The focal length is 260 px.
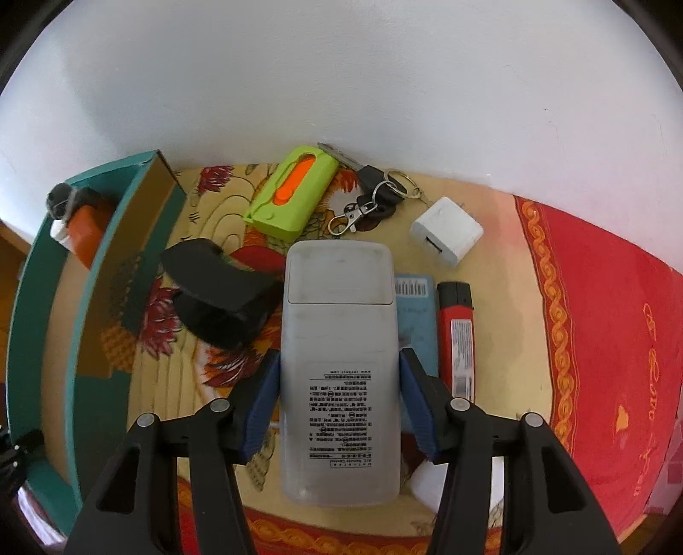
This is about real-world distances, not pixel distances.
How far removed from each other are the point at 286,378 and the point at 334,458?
39 mm

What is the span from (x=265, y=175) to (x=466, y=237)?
0.158m

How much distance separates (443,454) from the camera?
2.41 inches

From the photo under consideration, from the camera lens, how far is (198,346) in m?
0.146

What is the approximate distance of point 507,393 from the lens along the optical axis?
129 millimetres

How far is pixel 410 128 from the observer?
0.152 meters

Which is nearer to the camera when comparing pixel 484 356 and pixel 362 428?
pixel 362 428

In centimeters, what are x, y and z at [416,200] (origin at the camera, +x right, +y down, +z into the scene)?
(5.7, -6.3, 17.8)

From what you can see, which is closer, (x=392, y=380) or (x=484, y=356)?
(x=392, y=380)

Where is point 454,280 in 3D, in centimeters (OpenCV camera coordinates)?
(7.4, -0.4, 15.6)

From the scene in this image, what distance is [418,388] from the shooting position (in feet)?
0.278

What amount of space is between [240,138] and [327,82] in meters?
0.086

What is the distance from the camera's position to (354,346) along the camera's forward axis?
0.104 meters

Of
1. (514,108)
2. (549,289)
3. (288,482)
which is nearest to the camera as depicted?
(288,482)

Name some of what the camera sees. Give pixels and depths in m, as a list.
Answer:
- grey remote control [339,341]: 0.105 m

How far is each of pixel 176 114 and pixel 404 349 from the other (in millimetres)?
232

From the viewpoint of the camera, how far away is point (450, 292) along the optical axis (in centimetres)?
14.4

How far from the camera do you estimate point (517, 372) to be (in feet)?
0.438
